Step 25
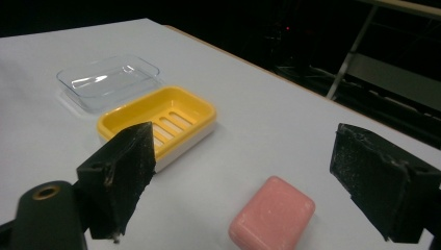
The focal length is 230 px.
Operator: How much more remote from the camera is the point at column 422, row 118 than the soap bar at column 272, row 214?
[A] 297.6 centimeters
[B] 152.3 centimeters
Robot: [B]
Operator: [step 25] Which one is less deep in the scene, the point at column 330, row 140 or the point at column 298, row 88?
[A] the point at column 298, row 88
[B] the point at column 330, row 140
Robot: [B]
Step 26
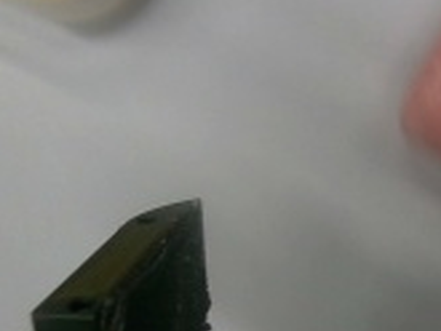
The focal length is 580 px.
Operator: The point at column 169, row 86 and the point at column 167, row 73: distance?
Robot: 0.5 centimeters.
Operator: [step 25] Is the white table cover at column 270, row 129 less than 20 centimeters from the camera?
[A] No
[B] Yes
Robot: [A]
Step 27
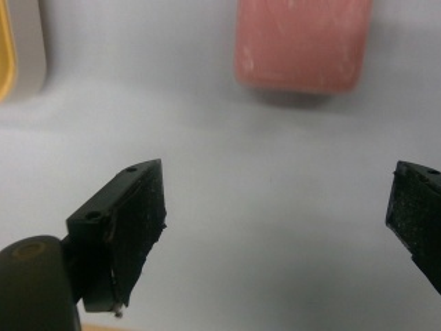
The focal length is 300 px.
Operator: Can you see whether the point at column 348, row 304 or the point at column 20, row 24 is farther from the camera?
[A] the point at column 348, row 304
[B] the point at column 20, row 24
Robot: [A]
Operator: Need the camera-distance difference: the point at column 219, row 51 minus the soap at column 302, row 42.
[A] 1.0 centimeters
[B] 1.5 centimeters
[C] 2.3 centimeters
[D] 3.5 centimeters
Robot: [D]
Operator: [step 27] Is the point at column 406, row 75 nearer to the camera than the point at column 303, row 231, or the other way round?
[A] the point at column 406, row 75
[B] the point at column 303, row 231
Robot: [A]
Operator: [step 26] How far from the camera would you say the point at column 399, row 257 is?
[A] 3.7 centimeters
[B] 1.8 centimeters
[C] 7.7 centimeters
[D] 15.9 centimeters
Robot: [D]
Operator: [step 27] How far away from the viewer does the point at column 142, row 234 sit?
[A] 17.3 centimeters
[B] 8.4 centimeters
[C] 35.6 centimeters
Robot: [B]
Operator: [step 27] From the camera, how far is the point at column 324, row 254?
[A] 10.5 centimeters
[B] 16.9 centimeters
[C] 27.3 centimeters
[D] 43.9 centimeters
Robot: [B]
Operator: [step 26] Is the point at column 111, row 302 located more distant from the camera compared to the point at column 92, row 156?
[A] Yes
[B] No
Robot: [B]
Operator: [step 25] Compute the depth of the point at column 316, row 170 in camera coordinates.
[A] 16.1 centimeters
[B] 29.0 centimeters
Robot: [B]
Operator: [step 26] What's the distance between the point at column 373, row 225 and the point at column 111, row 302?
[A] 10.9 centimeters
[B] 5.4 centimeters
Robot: [A]
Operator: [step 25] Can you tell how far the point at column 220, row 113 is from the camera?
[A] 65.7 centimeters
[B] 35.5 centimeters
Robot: [B]
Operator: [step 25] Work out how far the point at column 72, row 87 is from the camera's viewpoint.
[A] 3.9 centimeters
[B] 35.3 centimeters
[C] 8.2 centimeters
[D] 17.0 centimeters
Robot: [B]
